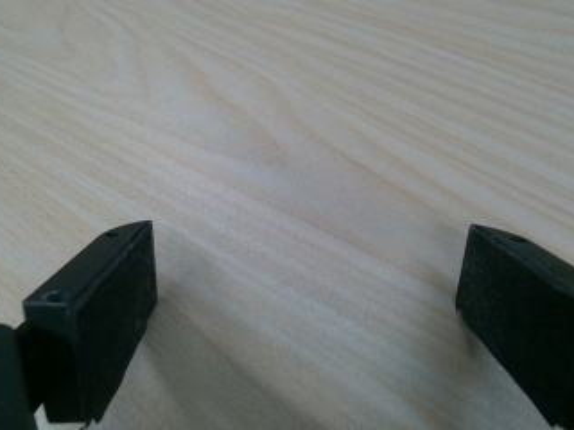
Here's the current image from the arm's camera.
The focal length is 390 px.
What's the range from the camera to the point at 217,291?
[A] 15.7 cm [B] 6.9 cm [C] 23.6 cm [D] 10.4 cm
D
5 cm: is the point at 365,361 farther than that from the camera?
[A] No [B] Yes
B
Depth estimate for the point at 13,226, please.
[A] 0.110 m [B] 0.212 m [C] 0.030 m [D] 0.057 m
A
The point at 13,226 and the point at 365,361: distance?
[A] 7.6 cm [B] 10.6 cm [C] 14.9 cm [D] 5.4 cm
B
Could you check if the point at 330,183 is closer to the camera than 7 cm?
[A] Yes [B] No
B
